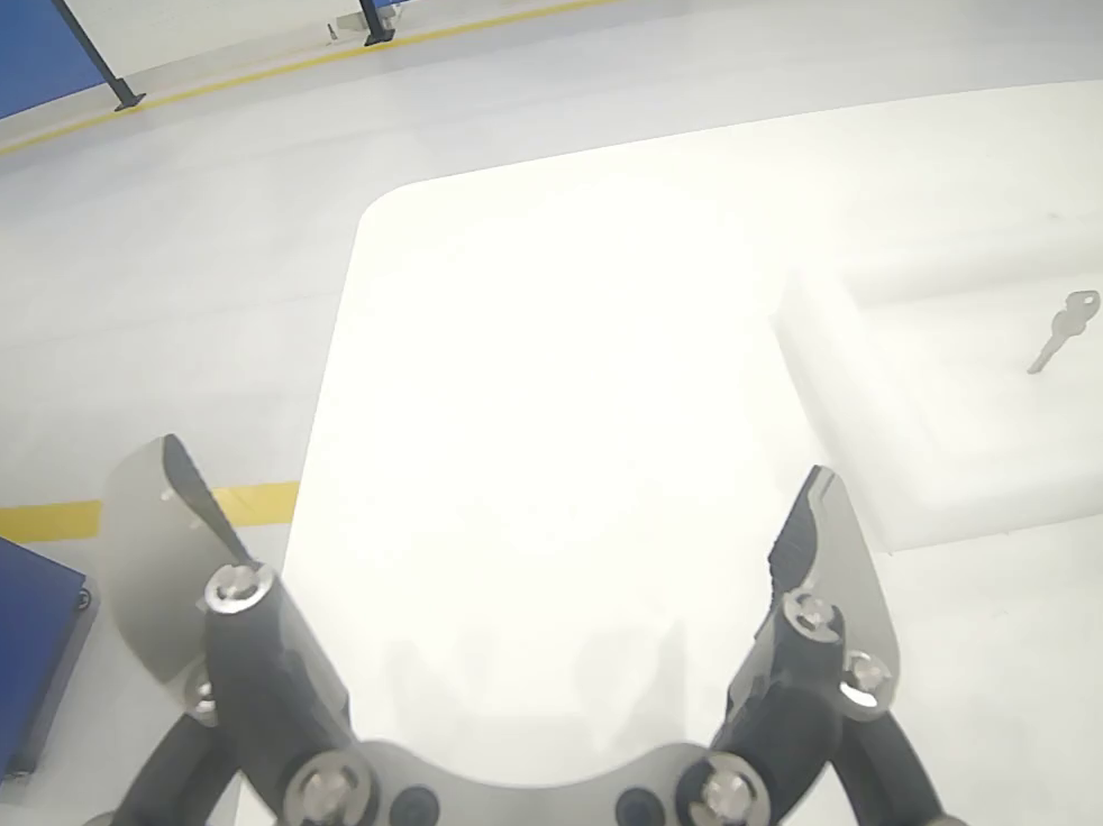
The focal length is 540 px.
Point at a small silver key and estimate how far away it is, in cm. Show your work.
Pixel: (1063, 332)
Edge pixels: (1036, 373), (1091, 291)
Size in the image = √((1091 - 1036)² + (373 - 291)²) = 99 px
Actual size ≈ 4.6 cm
Distance from the camera = focal length × actual size / size in the image = 540 × 4.6 / 99 = 25.1 cm
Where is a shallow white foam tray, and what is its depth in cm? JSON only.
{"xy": [848, 434], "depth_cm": 27.0}
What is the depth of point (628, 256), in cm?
39.7
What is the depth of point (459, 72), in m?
2.21
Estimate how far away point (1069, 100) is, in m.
0.42
